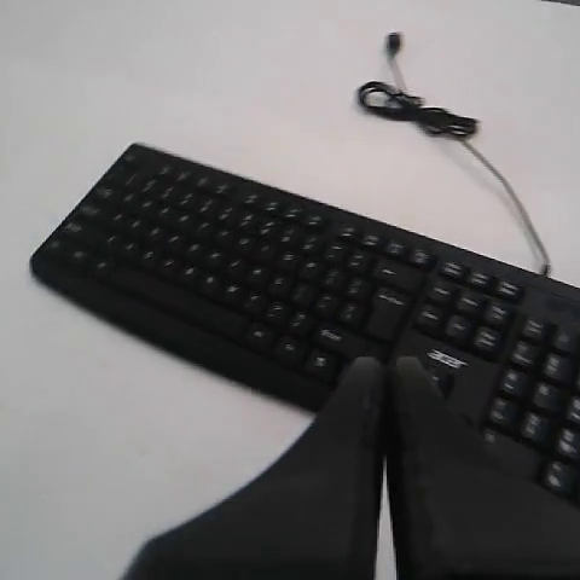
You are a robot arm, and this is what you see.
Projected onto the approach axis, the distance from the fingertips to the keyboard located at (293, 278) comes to 28 cm.
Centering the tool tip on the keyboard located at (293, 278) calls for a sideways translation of 6 cm left.
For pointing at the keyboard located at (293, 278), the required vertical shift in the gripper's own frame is down.
